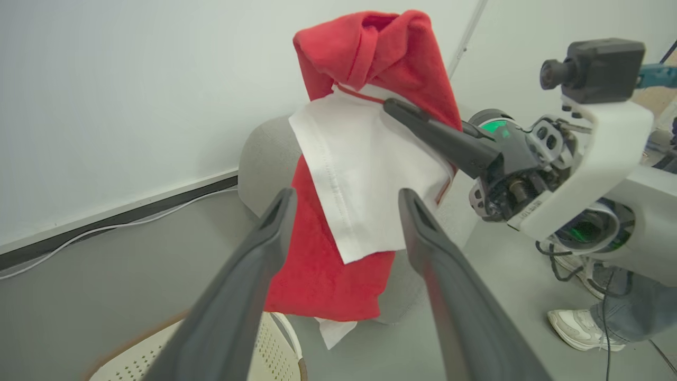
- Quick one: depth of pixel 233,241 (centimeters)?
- Its depth is about 73.0 centimetres.
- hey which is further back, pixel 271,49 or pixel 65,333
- Pixel 271,49 is farther.
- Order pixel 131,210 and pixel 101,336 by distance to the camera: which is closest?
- Pretty sure it's pixel 101,336.
